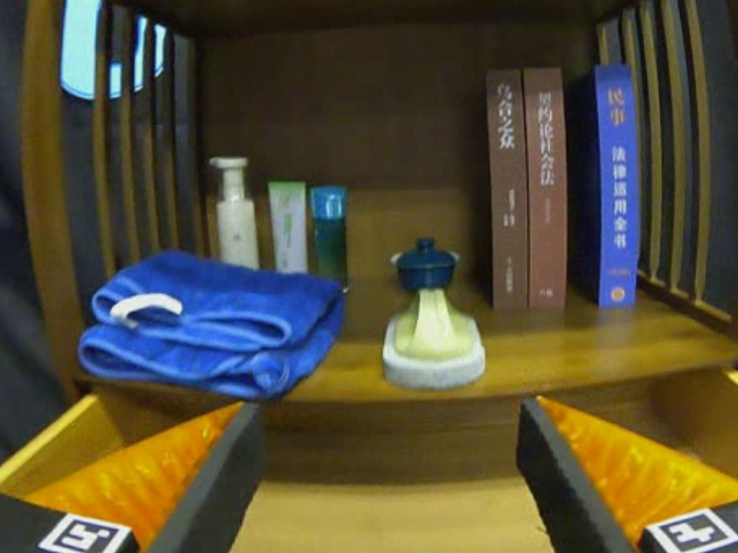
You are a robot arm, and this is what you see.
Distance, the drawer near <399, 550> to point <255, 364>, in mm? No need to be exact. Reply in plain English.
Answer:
roughly 182 millimetres
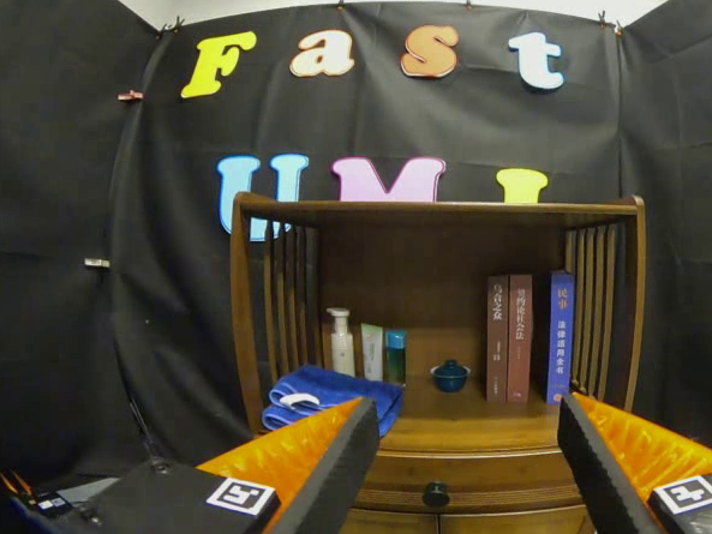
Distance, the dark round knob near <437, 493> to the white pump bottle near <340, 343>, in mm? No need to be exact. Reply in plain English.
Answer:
roughly 368 millimetres
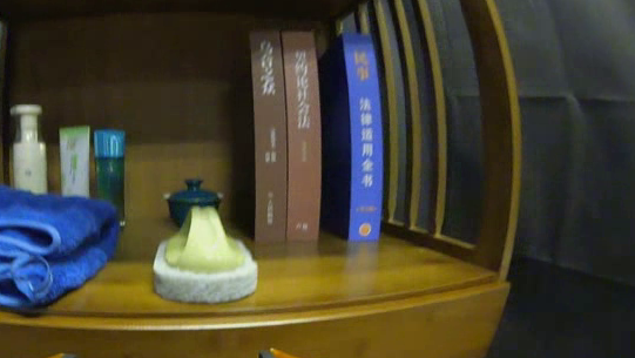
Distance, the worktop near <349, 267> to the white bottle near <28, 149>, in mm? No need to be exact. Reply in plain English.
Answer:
roughly 384 millimetres
